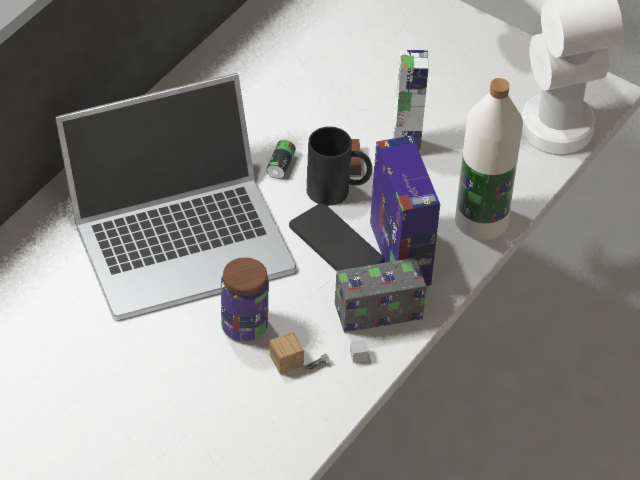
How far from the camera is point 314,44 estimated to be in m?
3.759

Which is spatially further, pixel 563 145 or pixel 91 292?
pixel 563 145

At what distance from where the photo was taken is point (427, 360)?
432.9cm

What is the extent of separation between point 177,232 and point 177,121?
0.180 m

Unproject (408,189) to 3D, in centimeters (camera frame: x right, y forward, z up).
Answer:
(13.7, 326.8, 7.8)

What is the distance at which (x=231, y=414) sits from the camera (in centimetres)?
321.3

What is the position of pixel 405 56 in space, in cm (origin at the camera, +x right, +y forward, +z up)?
(13.9, 344.6, 29.9)

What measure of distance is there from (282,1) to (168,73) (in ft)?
0.905

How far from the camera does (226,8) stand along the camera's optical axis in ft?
12.378

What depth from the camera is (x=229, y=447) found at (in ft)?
10.408

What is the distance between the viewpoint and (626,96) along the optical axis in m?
3.698

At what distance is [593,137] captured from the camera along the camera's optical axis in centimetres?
362.9

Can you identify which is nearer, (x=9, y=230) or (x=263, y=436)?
(x=263, y=436)

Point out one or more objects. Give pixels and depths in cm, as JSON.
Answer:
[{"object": "box", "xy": [404, 205], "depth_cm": 324.6}, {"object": "mug", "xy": [332, 166], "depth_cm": 343.3}]

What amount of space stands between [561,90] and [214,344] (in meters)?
0.733

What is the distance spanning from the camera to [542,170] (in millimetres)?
3573
